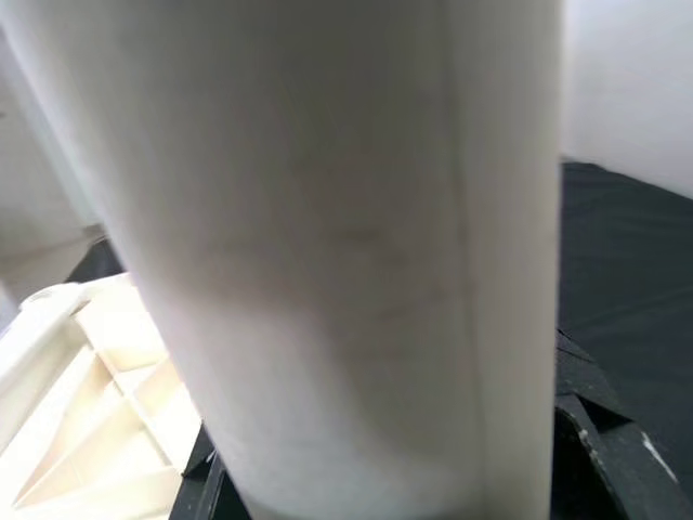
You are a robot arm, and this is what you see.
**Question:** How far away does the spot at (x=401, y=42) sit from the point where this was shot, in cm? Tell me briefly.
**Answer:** Looks like 4 centimeters.

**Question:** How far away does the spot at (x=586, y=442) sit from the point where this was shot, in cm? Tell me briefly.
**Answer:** Looks like 6 centimeters.

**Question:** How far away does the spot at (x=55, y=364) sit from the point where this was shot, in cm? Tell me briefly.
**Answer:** Looks like 34 centimeters.

